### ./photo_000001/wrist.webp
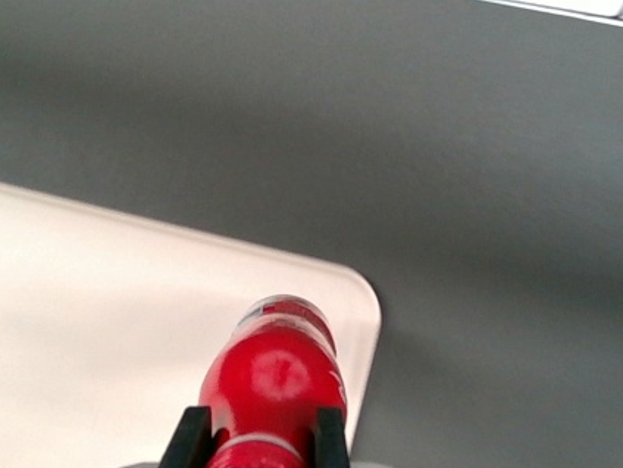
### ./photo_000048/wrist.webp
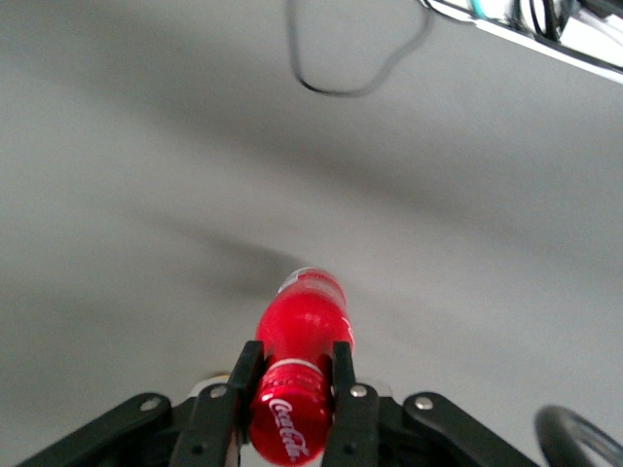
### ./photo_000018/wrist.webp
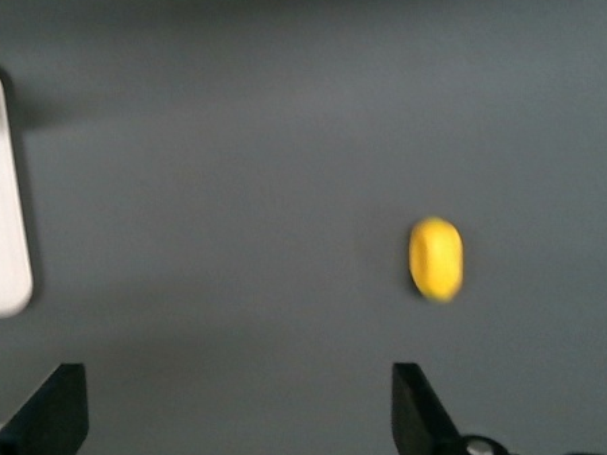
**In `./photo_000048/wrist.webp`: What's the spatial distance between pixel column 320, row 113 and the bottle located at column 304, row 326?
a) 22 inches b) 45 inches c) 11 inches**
c

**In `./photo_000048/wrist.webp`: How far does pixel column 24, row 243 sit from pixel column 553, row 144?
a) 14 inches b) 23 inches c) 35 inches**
b

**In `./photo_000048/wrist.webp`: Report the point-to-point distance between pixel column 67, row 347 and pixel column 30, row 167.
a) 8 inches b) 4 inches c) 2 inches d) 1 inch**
a

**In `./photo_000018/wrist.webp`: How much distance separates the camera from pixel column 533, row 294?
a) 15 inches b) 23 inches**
b

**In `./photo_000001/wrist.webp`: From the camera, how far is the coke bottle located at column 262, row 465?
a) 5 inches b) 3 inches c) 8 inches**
a

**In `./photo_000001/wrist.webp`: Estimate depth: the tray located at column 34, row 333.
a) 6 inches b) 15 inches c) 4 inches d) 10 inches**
b

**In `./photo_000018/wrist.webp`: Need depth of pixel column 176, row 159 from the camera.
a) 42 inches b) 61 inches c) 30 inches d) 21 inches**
d

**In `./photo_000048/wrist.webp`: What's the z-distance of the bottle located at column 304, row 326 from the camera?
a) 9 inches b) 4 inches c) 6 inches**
c

